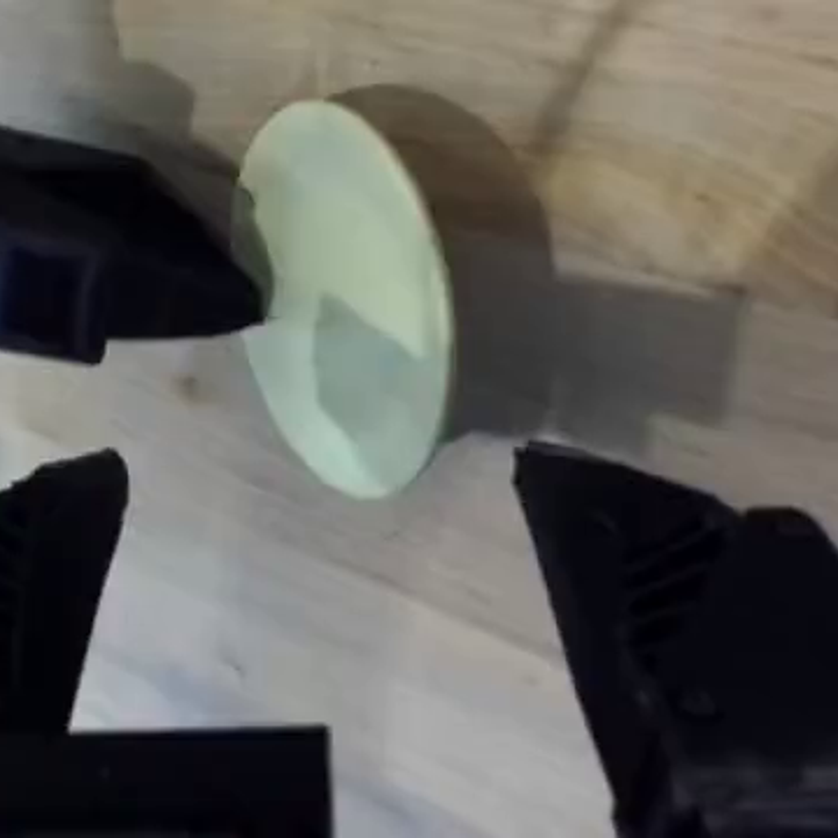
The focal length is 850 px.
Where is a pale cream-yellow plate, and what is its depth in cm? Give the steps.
Position in the image: (334, 229)
Edges: (325, 103), (365, 496)
Size in the image = √((365 − 325)² + (496 − 103)²) = 395 px
Real size ≈ 11.2 cm
Depth = focal length × real size / size in the image = 850 × 11.2 / 395 = 24.1 cm
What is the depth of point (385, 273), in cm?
22.3
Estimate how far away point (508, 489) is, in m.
0.273
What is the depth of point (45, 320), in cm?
23.5
